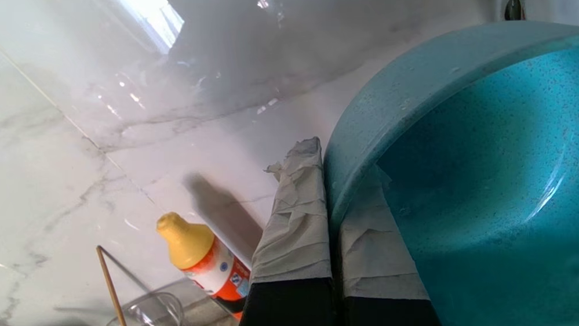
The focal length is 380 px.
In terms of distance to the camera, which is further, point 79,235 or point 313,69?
point 79,235

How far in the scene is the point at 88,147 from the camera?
1.322 feet

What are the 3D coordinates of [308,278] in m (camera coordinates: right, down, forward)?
(0.004, 0.025, 0.082)

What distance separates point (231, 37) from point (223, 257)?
22.7 cm

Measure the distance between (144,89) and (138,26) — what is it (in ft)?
0.20

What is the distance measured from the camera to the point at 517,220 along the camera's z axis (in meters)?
0.17

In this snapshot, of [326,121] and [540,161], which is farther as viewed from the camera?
[326,121]

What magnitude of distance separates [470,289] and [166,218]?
0.29m

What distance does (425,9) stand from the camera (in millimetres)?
354

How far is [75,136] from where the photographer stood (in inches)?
15.47

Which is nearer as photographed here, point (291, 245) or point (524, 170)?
point (291, 245)

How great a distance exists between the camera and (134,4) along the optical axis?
32.8cm

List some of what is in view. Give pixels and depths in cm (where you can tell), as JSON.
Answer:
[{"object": "yellow-capped bottle", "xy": [203, 264], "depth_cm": 38.8}, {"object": "clear glass bowl", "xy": [145, 322]}]

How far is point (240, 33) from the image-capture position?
35.1 cm

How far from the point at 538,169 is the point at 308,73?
0.25m

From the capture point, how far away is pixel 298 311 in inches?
2.95

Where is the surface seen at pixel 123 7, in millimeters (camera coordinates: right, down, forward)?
(-145, -135, 328)

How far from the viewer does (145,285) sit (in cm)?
53.5
